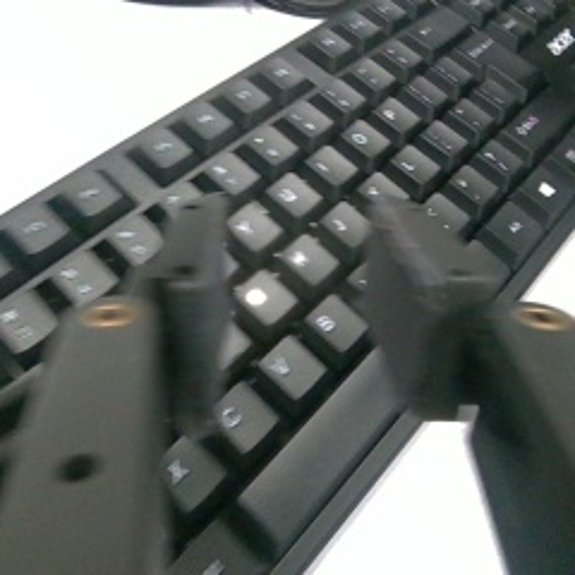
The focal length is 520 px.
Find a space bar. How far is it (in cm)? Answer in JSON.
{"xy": [281, 501], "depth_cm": 12.4}
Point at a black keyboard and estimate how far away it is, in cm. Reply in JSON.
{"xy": [456, 106], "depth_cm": 19.4}
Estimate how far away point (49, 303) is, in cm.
14.1
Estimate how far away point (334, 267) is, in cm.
15.6
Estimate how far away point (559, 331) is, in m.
0.076
